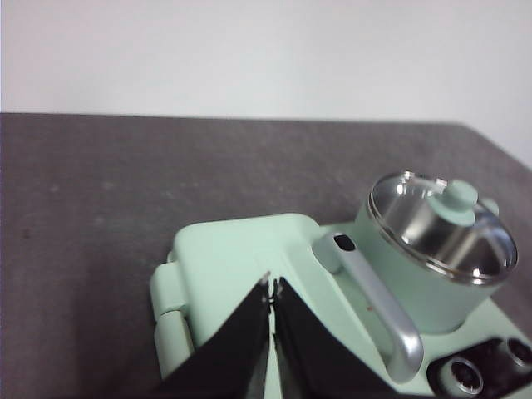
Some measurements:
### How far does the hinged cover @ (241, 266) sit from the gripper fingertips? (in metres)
0.234 metres

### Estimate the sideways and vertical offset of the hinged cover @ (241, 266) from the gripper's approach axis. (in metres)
left by 0.030 metres, down by 0.111 metres

